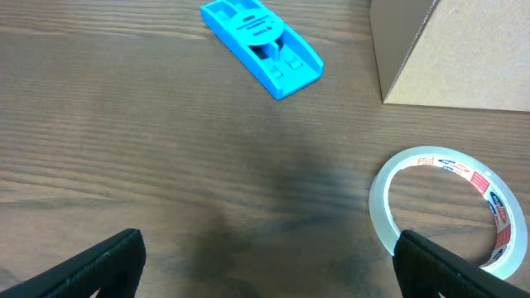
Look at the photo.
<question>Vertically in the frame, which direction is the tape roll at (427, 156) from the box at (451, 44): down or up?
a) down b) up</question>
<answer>a</answer>
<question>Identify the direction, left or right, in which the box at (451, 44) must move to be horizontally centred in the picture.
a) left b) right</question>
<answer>a</answer>
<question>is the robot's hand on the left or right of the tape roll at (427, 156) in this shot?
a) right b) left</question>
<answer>b</answer>
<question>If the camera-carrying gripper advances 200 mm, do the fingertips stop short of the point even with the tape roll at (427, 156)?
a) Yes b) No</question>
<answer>b</answer>
